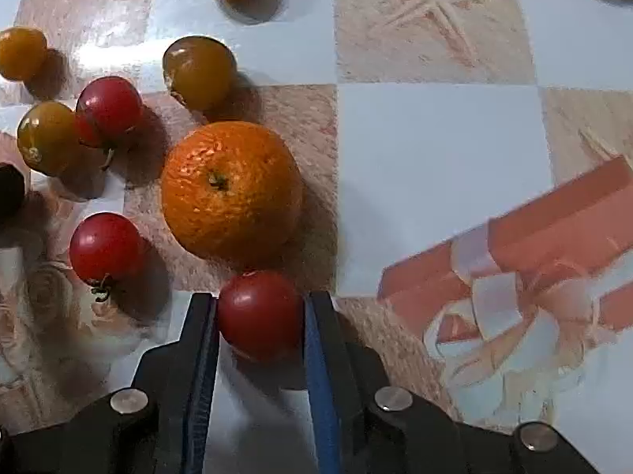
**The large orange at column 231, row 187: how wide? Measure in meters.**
Roughly 0.035 m

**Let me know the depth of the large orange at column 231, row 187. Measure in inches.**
Roughly 4.4 in

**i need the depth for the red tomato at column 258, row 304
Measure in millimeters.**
Roughly 112 mm

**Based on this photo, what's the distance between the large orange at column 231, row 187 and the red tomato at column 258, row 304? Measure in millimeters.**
Roughly 28 mm

